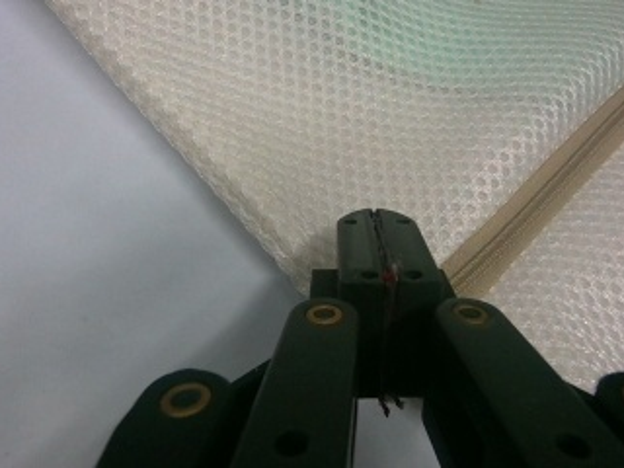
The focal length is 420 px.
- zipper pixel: column 545, row 195
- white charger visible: No.
